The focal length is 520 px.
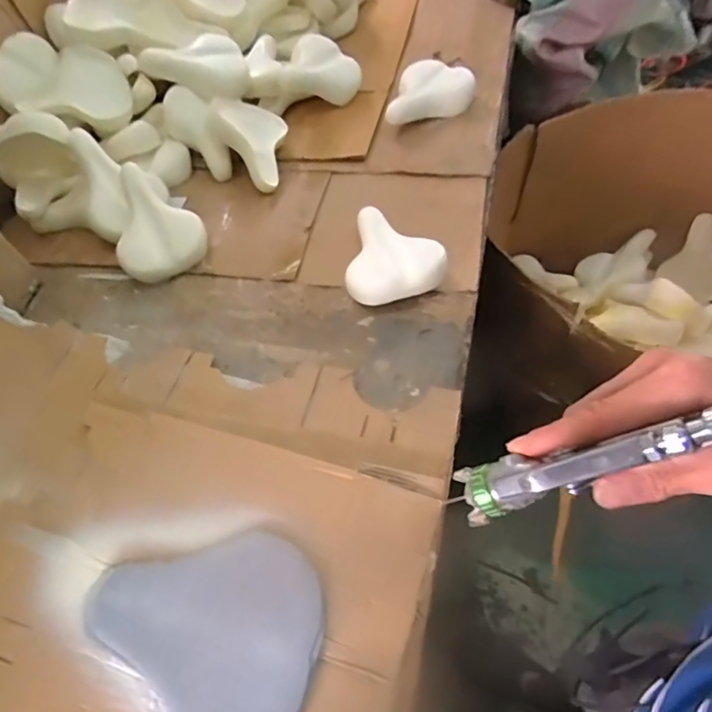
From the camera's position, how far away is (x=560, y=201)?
1664 mm

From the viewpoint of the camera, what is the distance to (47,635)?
2.105 feet

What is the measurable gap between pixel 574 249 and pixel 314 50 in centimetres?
102.2

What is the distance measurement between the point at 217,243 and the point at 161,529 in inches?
28.79

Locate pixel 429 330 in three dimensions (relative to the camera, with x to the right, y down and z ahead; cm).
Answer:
(13.0, -4.1, 97.5)

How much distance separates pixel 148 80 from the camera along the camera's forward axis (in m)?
1.425

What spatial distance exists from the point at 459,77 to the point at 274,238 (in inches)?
25.68

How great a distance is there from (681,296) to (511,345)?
476 mm

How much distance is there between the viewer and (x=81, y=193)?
4.336 feet

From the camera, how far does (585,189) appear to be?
64.25 inches

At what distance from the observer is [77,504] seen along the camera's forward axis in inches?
29.49

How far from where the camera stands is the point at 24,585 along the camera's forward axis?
678mm

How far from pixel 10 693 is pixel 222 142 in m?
1.223

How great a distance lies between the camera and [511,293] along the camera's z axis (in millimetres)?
1200

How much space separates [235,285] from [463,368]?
0.517m

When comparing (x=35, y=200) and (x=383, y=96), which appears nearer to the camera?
(x=35, y=200)

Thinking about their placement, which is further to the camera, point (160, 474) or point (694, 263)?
point (694, 263)

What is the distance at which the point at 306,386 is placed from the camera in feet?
2.893

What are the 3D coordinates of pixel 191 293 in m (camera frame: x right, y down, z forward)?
(-0.351, -0.127, 1.093)

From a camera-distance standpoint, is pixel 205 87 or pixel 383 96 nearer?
pixel 205 87

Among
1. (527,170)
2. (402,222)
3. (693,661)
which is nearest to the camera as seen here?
(693,661)

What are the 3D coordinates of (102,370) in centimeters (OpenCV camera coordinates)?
(-47.4, 3.0, 93.5)

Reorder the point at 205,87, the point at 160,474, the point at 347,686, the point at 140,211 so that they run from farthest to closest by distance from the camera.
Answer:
the point at 205,87
the point at 140,211
the point at 160,474
the point at 347,686
